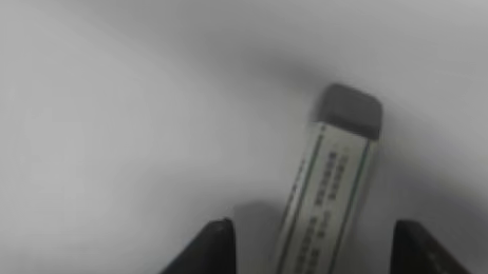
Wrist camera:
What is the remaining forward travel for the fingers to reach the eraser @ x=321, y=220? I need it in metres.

0.006 m

